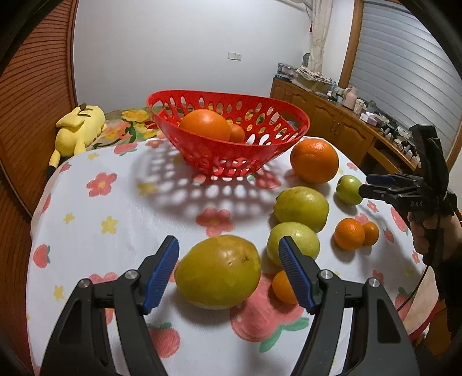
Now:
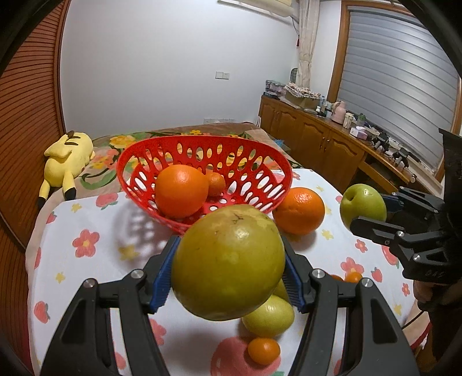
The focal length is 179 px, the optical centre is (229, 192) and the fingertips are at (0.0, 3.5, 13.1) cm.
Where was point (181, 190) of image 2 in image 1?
[205, 129]
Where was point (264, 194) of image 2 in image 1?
[282, 142]
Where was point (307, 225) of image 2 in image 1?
[322, 173]
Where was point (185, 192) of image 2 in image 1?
[209, 131]
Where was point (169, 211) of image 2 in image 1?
[194, 146]
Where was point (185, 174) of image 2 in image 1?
[209, 116]
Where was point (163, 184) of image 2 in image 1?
[188, 123]
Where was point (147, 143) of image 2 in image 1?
[171, 93]
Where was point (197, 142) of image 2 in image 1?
[218, 98]
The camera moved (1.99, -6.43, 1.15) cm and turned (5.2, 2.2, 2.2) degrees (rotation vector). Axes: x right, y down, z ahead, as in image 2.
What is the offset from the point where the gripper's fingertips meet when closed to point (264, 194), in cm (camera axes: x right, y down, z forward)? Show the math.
Same point in image 1: (282, 142)
Lens distortion: too large to triangulate
Estimated depth ≈ 27.5 cm
Right of the camera = (x - centre x) × depth / focal length = (264 - 229) × 27.5 / 179 = 5.4 cm
Down from the camera = (y - centre y) × depth / focal length = (194 - 192) × 27.5 / 179 = 0.3 cm
From the fingertips = (right, down, depth) - fingertips = (5.4, 0.3, 27.5) - (0.0, 3.5, 13.1) = (5.4, -3.2, 14.4) cm
Is that point where the fingertips would close? no
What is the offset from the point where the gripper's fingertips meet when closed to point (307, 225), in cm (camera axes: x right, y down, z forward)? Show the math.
Same point in image 1: (322, 173)
Lens distortion: too large to triangulate
Estimated depth ≈ 24.9 cm
Right of the camera ≈ 11.8 cm
Down from the camera ≈ 5.0 cm
From the fingertips = (right, down, depth) - fingertips = (11.8, 5.0, 24.9) - (0.0, 3.5, 13.1) = (11.8, 1.5, 11.8) cm
Is that point where the fingertips would close? no
